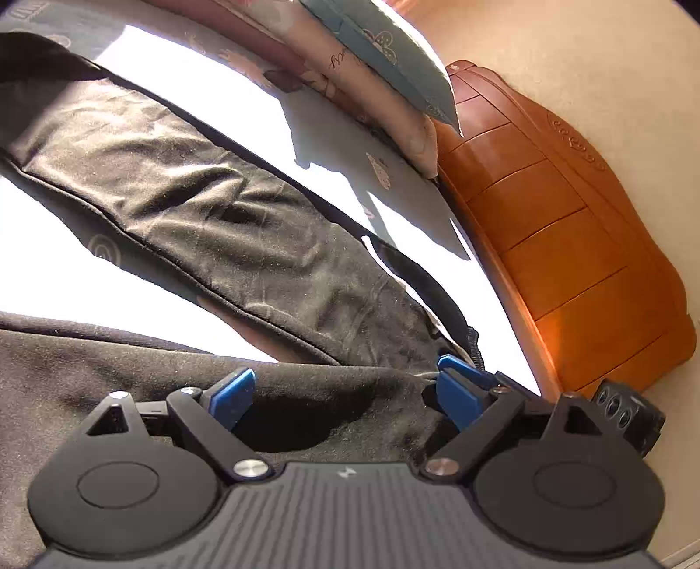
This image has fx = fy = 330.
the ribbed waistband at pixel (464, 338) distance from lens (millimetres): 485
the wooden headboard at pixel (569, 245) distance from lens (millimetres): 883
the black pants at pixel (219, 209) distance from lens (millimetres): 284
point (511, 230) distance from lens (millimetres): 1010
